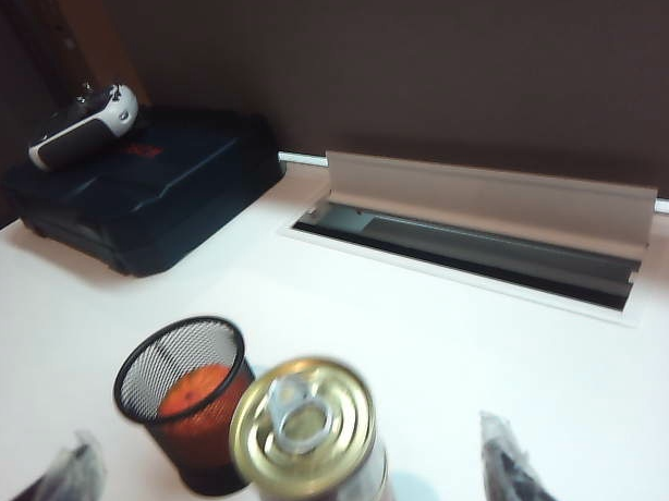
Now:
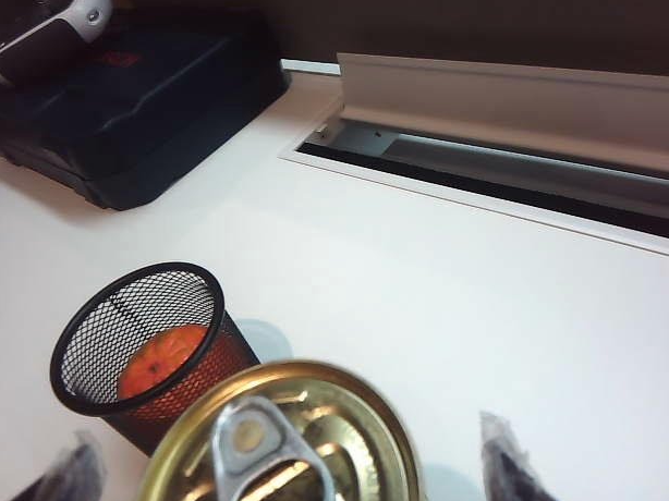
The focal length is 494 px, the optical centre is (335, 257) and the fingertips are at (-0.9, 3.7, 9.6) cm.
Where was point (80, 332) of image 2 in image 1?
[133, 367]
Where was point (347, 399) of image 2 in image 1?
[340, 377]
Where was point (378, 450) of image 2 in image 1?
[355, 401]
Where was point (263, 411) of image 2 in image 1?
[294, 380]
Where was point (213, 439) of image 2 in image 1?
[268, 395]
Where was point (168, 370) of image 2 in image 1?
[200, 397]
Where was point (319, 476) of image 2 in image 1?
[324, 410]
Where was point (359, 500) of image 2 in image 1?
[342, 427]
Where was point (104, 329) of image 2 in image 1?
[149, 366]
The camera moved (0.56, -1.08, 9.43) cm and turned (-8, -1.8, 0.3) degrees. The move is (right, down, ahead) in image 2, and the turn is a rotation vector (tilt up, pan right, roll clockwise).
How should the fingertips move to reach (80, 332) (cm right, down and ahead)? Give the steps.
Match in image 1: (133, 367)
Lens distortion: small
Without the rotation = (133, 367) rotated by (8, 1.8, -0.3) degrees = (155, 296)
Disparity in x = 155 - 80 = 75 px
Pixels from centre = 155 - 335 = -180 px
Depth = (focal length × move right - pixels from centre × move ahead) / disparity = (494 × 0.56 - (-180) × 9.43) / 75 = (276.64 - (-1697.4)) / 75 = 1974.04 / 75 = 26.3 cm
Right of the camera = (x - centre x) × depth / focal length = (80 - 335) × 26.3 / 494 = -13.6 cm
Down from the camera = (y - centre y) × depth / focal length = (332 - 257) × 26.3 / 494 = 4.0 cm
From the fingertips = (right, down, depth) - fingertips = (-13.6, 4.0, 26.3) - (-0.9, 3.7, 9.6) = (-12.7, 0.3, 16.7) cm
Would the fingertips close on that exact spot? no
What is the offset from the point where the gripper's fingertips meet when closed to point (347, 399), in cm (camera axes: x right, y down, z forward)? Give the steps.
Match in image 1: (340, 377)
Lens distortion: small
Without the rotation = (340, 377) rotated by (8, 1.8, -0.3) degrees = (356, 306)
Disparity in y = 306 - 399 = -93 px
Pixels from centre = 306 - 257 = 49 px
Depth = (focal length × move down - pixels from centre × move ahead) / disparity = (494 × (-1.08) - 49 × 9.43) / (-93) = (-533.52 - 462.07) / (-93) = -995.59 / (-93) = 10.7 cm
Right of the camera = (x - centre x) × depth / focal length = (347 - 335) × 10.7 / 494 = 0.3 cm
Down from the camera = (y - centre y) × depth / focal length = (399 - 257) × 10.7 / 494 = 3.1 cm
From the fingertips = (right, down, depth) - fingertips = (0.3, 3.1, 10.7) - (-0.9, 3.7, 9.6) = (1.2, -0.6, 1.1) cm
Would the fingertips close on that exact spot? maybe
